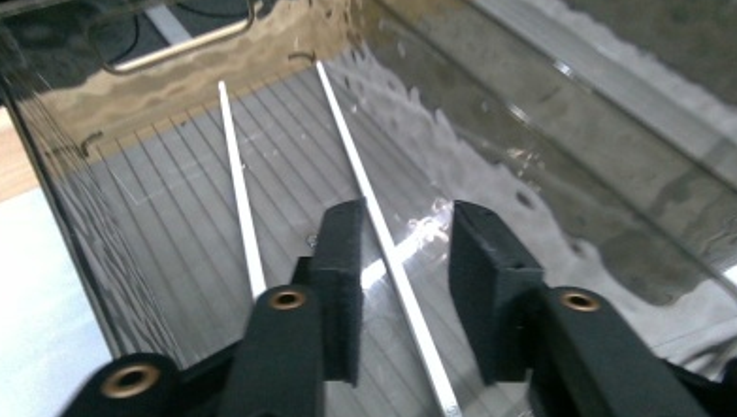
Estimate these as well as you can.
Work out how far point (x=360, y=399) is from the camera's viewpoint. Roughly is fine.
I'd estimate 7 inches.
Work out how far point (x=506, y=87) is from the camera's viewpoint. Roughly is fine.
I'd estimate 8 inches.
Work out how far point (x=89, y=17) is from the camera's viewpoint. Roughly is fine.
I'd estimate 7 inches.
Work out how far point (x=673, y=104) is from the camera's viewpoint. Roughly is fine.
I'd estimate 11 inches.
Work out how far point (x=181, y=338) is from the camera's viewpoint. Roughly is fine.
I'd estimate 7 inches.
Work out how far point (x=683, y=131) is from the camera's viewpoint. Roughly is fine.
I'd estimate 11 inches.
